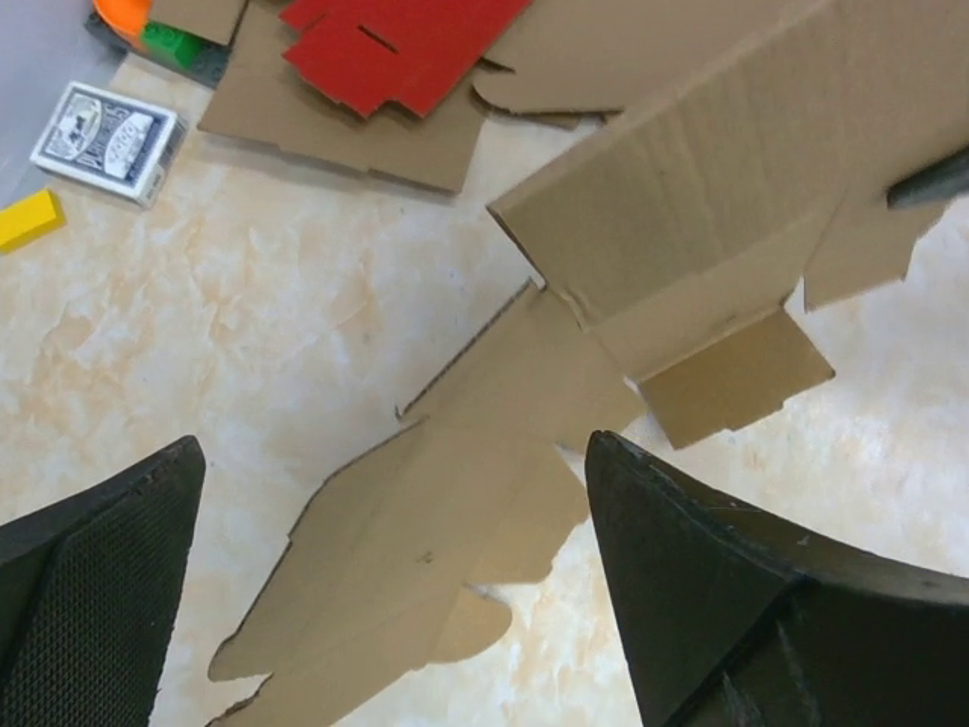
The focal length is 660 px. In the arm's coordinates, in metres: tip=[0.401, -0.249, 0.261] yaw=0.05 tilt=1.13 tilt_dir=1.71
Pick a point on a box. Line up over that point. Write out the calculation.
Box: pixel (108, 143)
Spot straight below the gripper: (471, 500)
Error right in the image ≈ -0.237 m
Error up in the image ≈ 0.235 m
Image right, in the arm's axes = (cos(yaw), sin(yaw)) = (cos(0.05), sin(0.05)) = (0.999, 0.050)
Image up, in the arm's axes = (-sin(yaw), cos(yaw)) = (-0.050, 0.999)
Move = error right · image right + error up · image up = -0.237 · (0.999, 0.050) + 0.235 · (-0.050, 0.999) = (-0.249, 0.223) m
Goal = tip + move = (0.401, -0.249) + (-0.249, 0.223) = (0.152, -0.026) m
Distance to move = √((-0.249)² + 0.223²) = 0.334 m
Lined up to begin with (within 0.02 m)? 0.334 ≥ 0.02, so no
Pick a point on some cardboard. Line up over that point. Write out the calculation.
Cardboard: pixel (268, 109)
Spot straight below the gripper: (471, 500)
Error right in the image ≈ -0.122 m
Error up in the image ≈ 0.245 m
Image right, in the arm's axes = (cos(yaw), sin(yaw)) = (cos(0.05), sin(0.05)) = (0.999, 0.050)
Image up, in the arm's axes = (-sin(yaw), cos(yaw)) = (-0.050, 0.999)
Move = error right · image right + error up · image up = -0.122 · (0.999, 0.050) + 0.245 · (-0.050, 0.999) = (-0.134, 0.239) m
Goal = tip + move = (0.401, -0.249) + (-0.134, 0.239) = (0.267, -0.010) m
Distance to move = √((-0.134)² + 0.239²) = 0.274 m
Lined up to begin with (within 0.02 m)? 0.274 ≥ 0.02, so no
